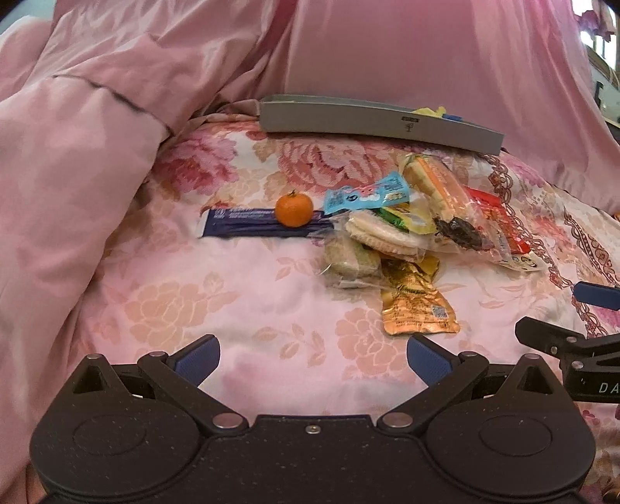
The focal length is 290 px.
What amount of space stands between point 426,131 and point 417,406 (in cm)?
35.1

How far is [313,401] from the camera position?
145 millimetres

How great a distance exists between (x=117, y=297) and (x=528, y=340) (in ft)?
0.952

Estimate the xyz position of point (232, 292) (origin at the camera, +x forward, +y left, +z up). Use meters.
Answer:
(0.209, 0.059, -0.019)

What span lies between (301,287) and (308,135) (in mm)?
205

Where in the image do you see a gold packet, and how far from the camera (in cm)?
(418, 306), 21.4 cm

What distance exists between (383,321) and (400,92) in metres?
0.559

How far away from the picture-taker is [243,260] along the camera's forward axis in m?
0.242

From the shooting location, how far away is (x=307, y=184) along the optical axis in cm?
33.4

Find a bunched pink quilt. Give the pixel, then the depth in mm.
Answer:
(77,155), 160 mm

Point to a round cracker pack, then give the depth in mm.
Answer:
(388,235), 232 mm

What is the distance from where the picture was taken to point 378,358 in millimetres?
180

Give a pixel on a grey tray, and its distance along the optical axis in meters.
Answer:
(380,123), 0.314 meters

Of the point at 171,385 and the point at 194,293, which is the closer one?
the point at 171,385

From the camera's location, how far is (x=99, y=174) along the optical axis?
0.182 m

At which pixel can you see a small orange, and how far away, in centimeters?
(293, 209), 26.0 centimeters

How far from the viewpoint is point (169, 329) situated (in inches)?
7.01

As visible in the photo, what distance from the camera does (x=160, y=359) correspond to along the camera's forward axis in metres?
0.088

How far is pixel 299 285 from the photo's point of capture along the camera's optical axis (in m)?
0.225

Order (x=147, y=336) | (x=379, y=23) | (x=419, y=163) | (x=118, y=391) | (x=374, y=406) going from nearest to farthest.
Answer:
(x=118, y=391) < (x=374, y=406) < (x=147, y=336) < (x=419, y=163) < (x=379, y=23)

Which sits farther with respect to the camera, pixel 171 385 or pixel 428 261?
pixel 428 261

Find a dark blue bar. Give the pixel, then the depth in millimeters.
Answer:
(248, 224), 275 millimeters

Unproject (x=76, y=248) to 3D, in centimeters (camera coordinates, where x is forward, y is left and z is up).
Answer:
(15.6, 16.9, 1.4)
